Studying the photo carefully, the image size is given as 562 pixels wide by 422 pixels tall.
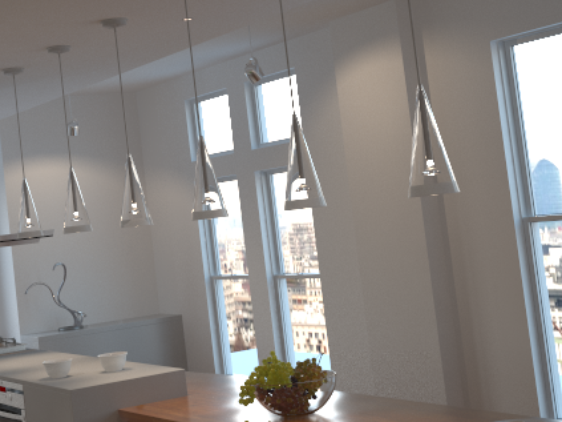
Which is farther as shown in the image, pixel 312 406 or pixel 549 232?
pixel 549 232

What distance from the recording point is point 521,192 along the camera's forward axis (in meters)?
6.67

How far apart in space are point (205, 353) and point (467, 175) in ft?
11.9

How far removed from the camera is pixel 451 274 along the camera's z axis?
713cm

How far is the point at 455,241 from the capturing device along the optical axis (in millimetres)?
7062

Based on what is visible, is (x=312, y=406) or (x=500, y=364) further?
(x=500, y=364)

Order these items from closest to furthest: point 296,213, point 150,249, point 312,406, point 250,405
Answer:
1. point 312,406
2. point 250,405
3. point 296,213
4. point 150,249

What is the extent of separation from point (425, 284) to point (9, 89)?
9.81ft

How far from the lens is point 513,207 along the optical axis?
6.64m

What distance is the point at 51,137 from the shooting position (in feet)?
32.8

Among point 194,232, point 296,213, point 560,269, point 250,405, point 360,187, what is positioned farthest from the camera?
point 194,232

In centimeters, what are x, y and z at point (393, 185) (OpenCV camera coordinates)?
(69, -16, 729)

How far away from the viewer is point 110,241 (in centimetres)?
1024

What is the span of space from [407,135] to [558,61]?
1090 millimetres

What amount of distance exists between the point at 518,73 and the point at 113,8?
8.20 feet

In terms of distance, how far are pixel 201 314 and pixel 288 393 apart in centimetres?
510

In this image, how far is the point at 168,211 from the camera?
1014 centimetres

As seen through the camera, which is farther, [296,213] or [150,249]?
[150,249]

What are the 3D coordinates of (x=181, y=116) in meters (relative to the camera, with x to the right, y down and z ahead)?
(-0.83, -0.79, 9.77)

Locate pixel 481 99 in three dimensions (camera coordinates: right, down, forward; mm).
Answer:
(1127, -633, 6736)

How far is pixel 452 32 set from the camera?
6876mm

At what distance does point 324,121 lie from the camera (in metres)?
8.04

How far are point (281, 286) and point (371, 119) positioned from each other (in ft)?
6.37
